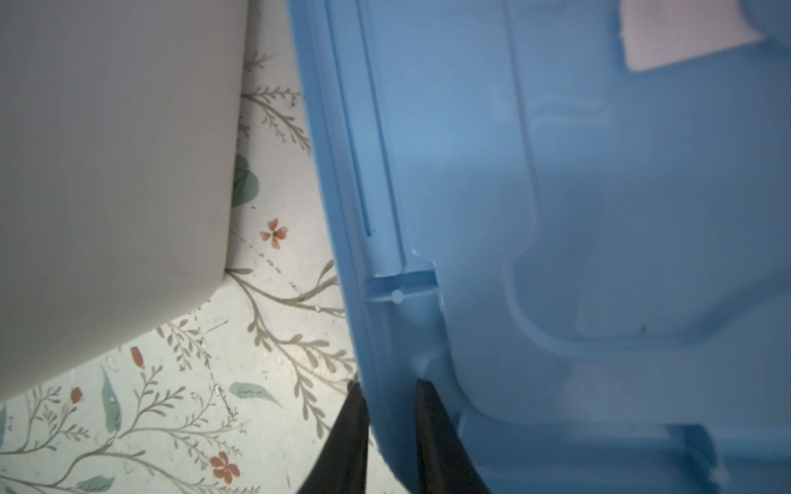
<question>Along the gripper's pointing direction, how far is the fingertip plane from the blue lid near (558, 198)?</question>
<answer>1.5cm</answer>
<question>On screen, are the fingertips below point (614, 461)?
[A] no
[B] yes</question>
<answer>A</answer>
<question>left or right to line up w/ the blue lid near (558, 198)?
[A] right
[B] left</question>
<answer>A</answer>
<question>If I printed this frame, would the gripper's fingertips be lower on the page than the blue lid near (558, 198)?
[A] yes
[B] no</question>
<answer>A</answer>
